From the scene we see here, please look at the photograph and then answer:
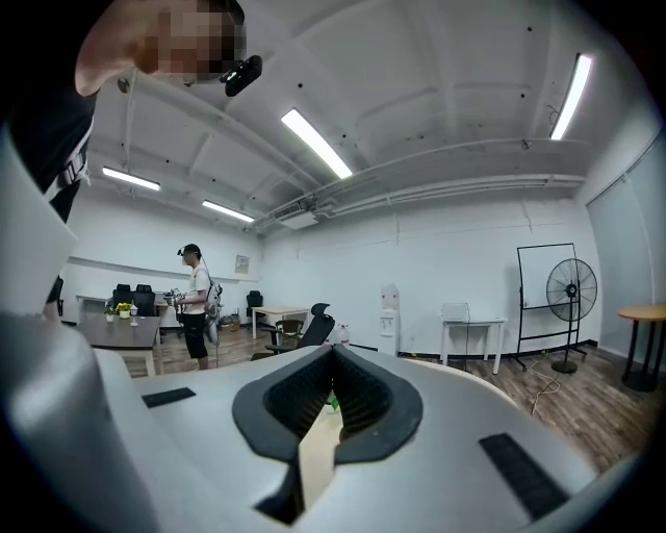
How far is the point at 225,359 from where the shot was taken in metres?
2.01

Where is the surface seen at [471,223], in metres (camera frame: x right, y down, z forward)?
(2.277, -0.753, 2.081)

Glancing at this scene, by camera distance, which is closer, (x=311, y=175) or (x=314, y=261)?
(x=311, y=175)

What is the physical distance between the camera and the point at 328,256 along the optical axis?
352.5 cm

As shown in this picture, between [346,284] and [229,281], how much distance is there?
11.033 feet

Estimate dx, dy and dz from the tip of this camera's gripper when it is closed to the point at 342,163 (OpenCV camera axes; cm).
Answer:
(10.6, -141.2, 171.7)

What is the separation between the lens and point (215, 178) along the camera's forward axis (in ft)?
8.34

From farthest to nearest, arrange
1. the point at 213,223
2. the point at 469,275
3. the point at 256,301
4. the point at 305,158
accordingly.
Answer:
1. the point at 256,301
2. the point at 213,223
3. the point at 305,158
4. the point at 469,275

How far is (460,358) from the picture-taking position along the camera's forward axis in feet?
6.25

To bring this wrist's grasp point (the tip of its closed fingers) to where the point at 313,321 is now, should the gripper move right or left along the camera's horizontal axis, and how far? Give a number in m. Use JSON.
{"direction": "left", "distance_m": 0.237}

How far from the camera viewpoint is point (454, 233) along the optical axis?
223.2 cm

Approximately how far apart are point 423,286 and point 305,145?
308.0 cm

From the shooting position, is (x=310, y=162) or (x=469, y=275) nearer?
(x=469, y=275)

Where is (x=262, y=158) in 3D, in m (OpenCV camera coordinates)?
(-1.191, -1.805, 2.144)

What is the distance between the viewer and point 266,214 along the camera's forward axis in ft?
11.05

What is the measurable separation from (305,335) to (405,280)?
74.28 inches

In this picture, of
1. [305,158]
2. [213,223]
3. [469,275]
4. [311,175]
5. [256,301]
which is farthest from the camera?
[256,301]

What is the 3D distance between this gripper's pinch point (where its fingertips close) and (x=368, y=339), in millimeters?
3019

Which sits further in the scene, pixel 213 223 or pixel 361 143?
pixel 213 223

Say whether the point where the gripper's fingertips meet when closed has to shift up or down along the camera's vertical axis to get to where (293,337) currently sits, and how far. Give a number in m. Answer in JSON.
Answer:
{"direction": "down", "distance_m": 1.221}

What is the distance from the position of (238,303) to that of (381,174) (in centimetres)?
492.5

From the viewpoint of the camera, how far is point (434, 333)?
220.2 centimetres

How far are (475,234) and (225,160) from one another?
4.51 meters

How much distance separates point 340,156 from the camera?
174.2 centimetres

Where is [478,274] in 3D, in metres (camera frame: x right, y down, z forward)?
(2.237, 0.092, 1.961)

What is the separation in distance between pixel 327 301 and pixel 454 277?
246.1 centimetres

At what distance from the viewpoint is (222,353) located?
2.21 m
